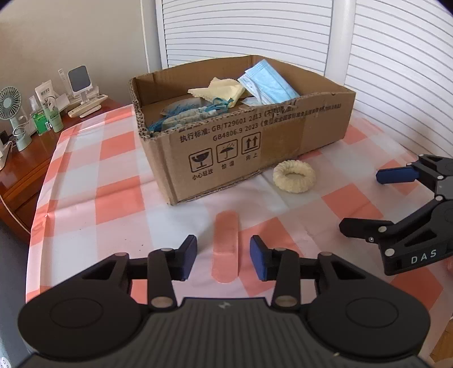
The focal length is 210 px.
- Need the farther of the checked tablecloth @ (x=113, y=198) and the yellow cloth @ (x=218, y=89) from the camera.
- the yellow cloth
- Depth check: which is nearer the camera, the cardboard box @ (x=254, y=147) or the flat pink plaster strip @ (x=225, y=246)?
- the flat pink plaster strip
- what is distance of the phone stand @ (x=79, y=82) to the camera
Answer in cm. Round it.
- 47 cm
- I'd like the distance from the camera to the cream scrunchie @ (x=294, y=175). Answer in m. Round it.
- 0.22 m
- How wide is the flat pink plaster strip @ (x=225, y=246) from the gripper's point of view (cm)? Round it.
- 2 cm
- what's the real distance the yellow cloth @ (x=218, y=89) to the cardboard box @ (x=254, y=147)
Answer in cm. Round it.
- 17 cm
